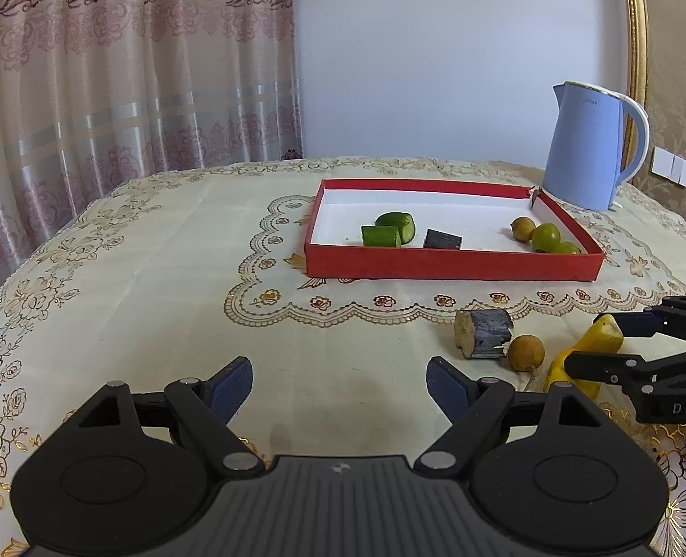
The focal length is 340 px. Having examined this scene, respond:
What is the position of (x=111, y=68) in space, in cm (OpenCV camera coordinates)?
(-58.6, -53.6, 57.4)

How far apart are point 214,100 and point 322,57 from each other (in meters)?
0.507

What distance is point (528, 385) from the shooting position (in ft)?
0.641

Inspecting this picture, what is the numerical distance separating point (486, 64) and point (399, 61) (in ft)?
1.058

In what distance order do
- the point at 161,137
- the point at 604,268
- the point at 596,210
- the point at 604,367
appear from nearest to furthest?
the point at 604,367 → the point at 604,268 → the point at 596,210 → the point at 161,137

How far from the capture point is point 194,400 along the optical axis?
83 mm

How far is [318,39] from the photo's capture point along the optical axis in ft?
3.564

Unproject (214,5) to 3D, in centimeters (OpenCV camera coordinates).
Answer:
(-39.4, -84.5, 72.6)

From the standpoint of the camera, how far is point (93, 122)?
614 millimetres

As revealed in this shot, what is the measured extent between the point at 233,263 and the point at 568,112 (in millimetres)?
604

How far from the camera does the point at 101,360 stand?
21.3 cm

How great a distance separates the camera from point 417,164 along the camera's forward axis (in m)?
0.640

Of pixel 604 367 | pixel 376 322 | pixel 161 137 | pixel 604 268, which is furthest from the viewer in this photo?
pixel 161 137

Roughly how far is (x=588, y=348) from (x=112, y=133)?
1.004 metres

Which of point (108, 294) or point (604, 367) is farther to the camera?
point (108, 294)

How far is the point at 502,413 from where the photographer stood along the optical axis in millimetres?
78

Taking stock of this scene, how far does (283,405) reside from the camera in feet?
0.633

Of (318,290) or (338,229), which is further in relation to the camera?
(338,229)

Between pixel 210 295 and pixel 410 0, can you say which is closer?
pixel 210 295

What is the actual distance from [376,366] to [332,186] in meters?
0.291

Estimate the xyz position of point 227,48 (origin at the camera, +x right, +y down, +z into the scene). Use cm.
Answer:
(-38.2, -76.6, 88.0)

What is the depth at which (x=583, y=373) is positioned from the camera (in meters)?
0.162

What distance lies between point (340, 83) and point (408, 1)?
1.436ft
